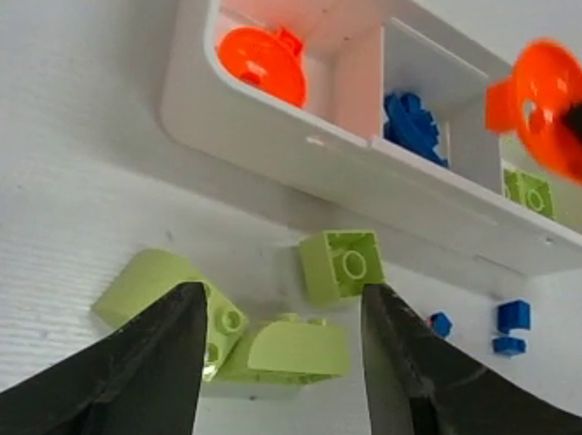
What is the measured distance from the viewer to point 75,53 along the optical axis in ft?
0.924

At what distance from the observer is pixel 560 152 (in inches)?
8.59

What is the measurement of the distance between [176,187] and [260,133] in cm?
4.4

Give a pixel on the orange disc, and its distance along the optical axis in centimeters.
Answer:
(551, 110), 21.8 centimeters

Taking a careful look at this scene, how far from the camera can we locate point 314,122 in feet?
0.860

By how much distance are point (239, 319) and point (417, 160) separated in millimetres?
100

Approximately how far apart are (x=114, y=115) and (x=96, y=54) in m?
0.028

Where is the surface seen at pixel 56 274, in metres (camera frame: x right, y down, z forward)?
(-0.084, 0.020, 0.248)

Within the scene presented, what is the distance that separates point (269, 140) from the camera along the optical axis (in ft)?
0.915

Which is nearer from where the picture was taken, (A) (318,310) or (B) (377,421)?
(B) (377,421)

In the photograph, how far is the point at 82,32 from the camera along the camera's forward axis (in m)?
0.286

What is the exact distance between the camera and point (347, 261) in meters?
0.311

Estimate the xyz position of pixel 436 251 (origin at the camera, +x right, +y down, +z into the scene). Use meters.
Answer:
(0.080, 0.019, 0.372)

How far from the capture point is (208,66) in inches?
9.54

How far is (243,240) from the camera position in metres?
0.299

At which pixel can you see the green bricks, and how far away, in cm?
(281,350), 25.5 cm

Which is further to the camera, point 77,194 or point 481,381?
point 77,194

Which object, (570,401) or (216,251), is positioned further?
(570,401)

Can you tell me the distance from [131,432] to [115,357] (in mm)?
13
